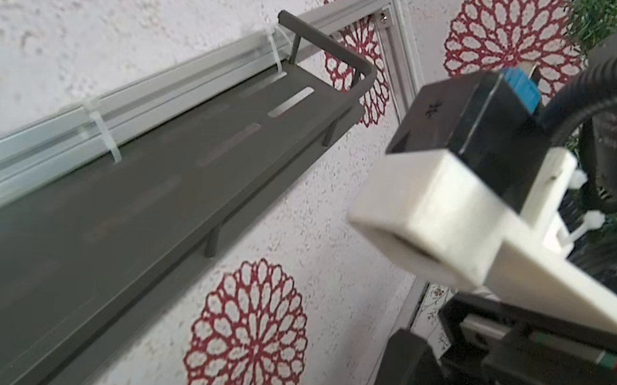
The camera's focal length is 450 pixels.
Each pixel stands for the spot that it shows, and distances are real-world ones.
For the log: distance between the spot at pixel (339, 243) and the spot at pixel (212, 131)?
Around 230 millimetres, point to point.
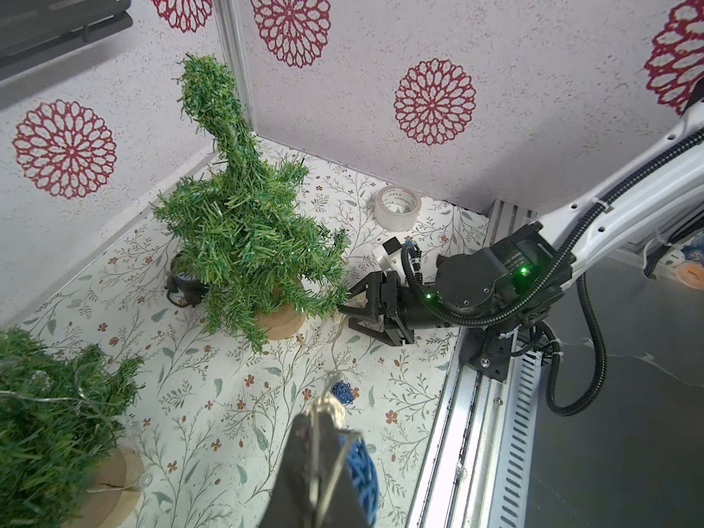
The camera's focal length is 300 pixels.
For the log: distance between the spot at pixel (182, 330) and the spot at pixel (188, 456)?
Around 191 millimetres, point to point.
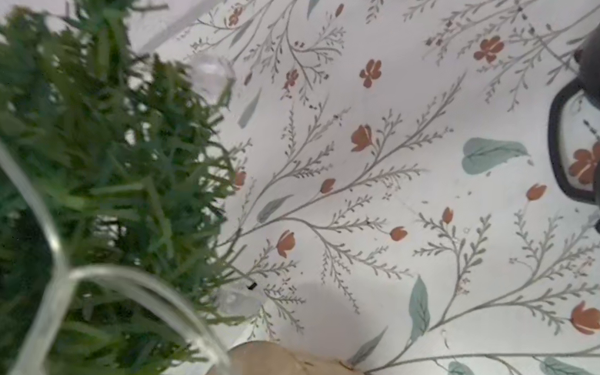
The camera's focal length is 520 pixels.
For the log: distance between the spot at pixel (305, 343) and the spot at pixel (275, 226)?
Around 77 millimetres, point to point.
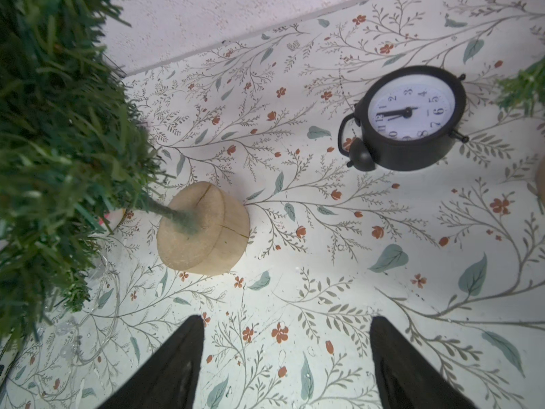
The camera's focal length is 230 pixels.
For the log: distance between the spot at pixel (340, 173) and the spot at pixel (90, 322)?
Around 397 millimetres, point to point.
